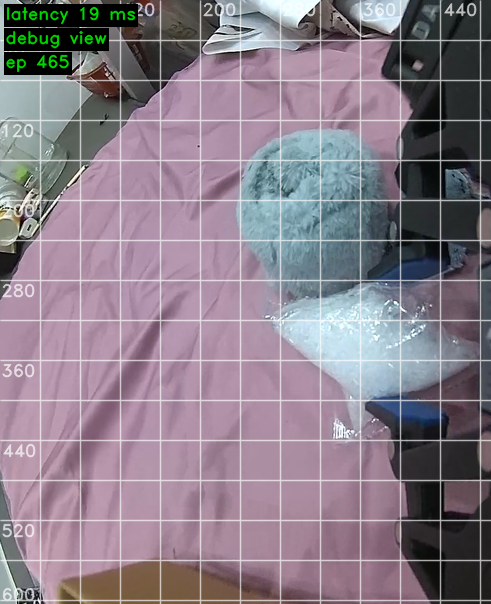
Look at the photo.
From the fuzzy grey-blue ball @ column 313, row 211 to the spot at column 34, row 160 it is 72.3 cm.
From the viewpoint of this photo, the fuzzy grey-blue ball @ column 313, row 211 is 16.3 cm away.
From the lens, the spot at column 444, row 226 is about 7.2 cm away.
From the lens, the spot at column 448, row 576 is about 5.4 cm away.
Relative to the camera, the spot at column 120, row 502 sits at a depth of 23.9 cm.
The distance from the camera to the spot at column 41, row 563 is 25.7 cm.
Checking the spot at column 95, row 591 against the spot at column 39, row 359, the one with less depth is the spot at column 95, row 591.
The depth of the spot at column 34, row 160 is 65.7 cm.
